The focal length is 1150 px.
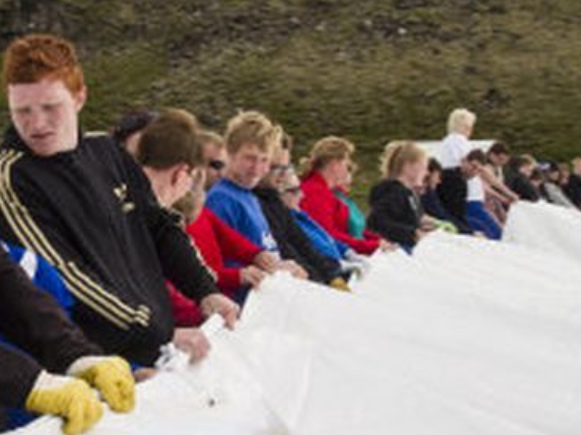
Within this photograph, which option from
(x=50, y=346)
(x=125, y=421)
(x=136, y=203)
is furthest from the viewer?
(x=136, y=203)

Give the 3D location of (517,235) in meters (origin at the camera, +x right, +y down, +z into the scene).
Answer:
(1.97, 0.15, 10.20)

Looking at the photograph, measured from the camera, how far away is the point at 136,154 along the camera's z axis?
5.63m

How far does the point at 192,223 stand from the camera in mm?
6094

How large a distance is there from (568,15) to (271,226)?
245ft

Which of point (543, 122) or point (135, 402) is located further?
point (543, 122)

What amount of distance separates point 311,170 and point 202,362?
19.3 feet

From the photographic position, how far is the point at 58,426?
2.45 m

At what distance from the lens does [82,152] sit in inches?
174

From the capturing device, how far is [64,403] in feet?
8.10

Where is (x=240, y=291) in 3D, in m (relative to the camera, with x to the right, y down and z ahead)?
(-0.26, 0.38, 6.04)

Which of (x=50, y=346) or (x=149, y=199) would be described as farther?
(x=149, y=199)

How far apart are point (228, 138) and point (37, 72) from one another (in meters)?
2.57

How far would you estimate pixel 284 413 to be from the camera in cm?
377

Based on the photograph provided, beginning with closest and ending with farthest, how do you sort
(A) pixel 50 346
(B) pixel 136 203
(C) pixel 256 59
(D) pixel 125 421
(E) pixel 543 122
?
(D) pixel 125 421
(A) pixel 50 346
(B) pixel 136 203
(E) pixel 543 122
(C) pixel 256 59

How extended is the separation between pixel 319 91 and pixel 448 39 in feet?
37.8

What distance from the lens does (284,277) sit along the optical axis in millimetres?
5241

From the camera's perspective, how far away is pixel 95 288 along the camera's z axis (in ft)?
13.3

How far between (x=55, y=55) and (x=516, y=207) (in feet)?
22.9

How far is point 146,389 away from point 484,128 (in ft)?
199

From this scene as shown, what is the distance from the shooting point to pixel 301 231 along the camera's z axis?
7.15 meters

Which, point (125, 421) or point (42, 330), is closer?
point (125, 421)

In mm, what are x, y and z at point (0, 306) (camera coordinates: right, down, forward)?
(-871, 266, 3462)
